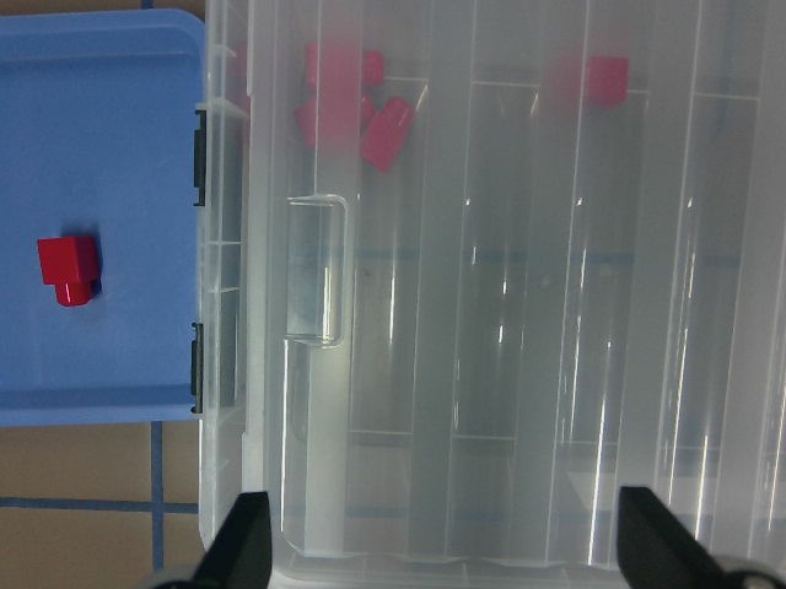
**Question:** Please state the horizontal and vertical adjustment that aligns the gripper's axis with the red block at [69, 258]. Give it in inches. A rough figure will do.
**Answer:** 11 in to the left and 2 in up

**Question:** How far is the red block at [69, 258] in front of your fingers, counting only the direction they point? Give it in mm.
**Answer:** 307 mm

